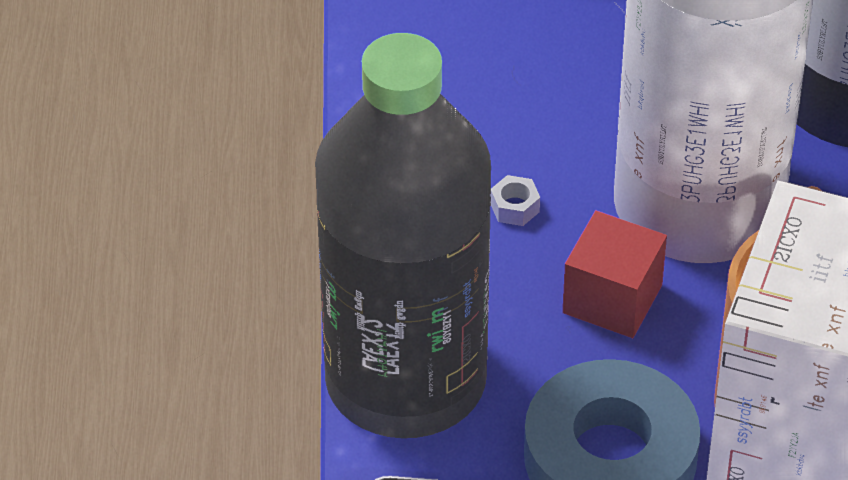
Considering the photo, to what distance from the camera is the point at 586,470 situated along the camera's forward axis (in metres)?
1.194

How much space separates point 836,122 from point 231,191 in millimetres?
1006

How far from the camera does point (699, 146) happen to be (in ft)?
4.045

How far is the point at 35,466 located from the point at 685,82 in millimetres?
1002

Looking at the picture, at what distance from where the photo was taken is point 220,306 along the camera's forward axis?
219.9 centimetres

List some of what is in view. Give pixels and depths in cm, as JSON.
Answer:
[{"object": "cube", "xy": [614, 274], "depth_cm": 124.3}]

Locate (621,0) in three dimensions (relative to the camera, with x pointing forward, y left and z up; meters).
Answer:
(1.394, -0.093, 0.113)

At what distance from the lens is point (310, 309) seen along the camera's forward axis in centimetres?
219.7

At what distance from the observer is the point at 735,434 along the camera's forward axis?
3.454ft

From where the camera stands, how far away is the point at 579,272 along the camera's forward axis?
1.246 metres

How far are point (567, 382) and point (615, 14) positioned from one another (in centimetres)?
23.5

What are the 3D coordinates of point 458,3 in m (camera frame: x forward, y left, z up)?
(1.393, -0.016, 0.111)

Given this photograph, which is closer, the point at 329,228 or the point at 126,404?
the point at 329,228

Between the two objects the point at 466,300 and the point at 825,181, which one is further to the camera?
the point at 825,181

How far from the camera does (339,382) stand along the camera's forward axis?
1221 millimetres

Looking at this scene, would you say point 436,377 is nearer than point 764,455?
No

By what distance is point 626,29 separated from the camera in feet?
4.031

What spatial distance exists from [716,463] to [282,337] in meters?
1.131
